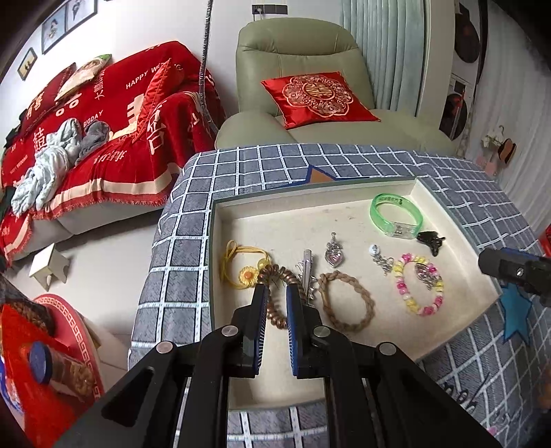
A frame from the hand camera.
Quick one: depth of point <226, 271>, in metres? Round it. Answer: 0.20 metres
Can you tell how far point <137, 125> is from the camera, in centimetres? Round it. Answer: 72 centimetres
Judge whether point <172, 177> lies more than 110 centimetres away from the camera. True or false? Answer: false
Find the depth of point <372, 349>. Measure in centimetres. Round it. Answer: 7 centimetres
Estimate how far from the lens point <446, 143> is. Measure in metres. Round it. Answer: 0.61 metres
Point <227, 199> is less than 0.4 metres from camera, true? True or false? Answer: true
